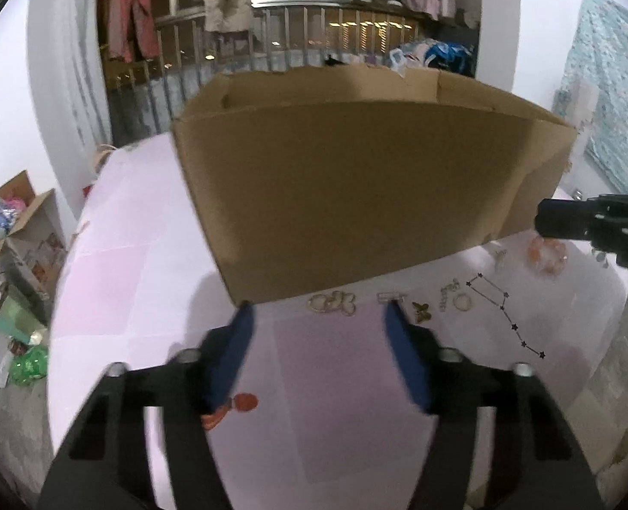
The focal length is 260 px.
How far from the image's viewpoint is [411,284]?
16.9 centimetres

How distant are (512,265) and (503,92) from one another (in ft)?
0.640

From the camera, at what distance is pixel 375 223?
0.135m

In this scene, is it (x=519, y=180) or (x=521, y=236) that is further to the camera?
(x=521, y=236)

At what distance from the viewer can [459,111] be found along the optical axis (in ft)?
0.311

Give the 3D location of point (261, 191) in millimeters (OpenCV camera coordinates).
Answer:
(-22, -26, 106)

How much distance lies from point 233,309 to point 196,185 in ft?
0.287

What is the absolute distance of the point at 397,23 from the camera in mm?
1594

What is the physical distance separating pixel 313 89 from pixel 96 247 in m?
0.295

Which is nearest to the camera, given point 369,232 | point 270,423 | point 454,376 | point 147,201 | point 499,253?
point 454,376

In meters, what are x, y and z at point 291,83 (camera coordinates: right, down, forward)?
(-0.027, -0.192, 0.252)

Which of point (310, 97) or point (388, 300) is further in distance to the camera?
point (310, 97)

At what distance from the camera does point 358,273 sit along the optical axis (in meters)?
0.165

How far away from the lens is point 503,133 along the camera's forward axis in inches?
4.28

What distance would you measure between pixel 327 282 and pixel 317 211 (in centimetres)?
5.7

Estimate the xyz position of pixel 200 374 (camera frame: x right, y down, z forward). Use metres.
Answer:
(-0.034, 0.036, 0.069)

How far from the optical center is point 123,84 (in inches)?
56.73

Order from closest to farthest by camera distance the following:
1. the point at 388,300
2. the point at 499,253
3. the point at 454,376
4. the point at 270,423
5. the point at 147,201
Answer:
the point at 454,376
the point at 270,423
the point at 388,300
the point at 499,253
the point at 147,201

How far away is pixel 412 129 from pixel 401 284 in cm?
10.3

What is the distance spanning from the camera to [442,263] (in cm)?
18.1

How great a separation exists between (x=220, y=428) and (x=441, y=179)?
0.563 ft

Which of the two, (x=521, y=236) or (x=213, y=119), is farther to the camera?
(x=521, y=236)

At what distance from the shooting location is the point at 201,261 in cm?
18.8
